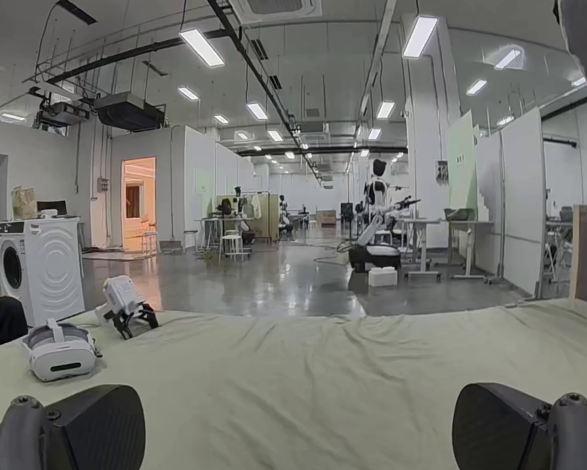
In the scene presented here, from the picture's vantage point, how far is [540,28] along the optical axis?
169.55 inches

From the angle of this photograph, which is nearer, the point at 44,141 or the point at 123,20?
the point at 123,20

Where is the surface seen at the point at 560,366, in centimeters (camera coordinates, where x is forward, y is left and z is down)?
(51.3, -62.4, 30.7)

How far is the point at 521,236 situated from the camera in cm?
262.1

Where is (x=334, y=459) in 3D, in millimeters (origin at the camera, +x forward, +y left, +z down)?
(377, -59, 326)

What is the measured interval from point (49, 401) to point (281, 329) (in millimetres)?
673

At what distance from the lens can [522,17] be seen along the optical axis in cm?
413.8

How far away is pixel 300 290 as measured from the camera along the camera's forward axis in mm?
3570

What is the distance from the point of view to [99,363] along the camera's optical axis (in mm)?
644

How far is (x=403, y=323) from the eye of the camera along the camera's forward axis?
947mm

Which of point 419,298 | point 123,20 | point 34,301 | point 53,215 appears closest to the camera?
point 34,301

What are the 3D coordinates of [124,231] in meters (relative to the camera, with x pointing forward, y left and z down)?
(6.806, 4.038, -0.079)

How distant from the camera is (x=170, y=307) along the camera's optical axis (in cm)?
297.2

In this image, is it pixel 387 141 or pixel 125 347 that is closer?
pixel 125 347

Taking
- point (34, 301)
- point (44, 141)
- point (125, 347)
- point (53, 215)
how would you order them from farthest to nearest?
1. point (44, 141)
2. point (53, 215)
3. point (34, 301)
4. point (125, 347)

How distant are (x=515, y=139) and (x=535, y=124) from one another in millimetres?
471

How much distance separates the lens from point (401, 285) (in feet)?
11.304

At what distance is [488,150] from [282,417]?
4015 millimetres

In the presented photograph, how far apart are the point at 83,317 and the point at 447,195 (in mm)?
5855

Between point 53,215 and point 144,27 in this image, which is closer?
point 53,215

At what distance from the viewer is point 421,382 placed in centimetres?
57.3

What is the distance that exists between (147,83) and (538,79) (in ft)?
31.624

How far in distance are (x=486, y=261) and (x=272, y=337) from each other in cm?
367.9
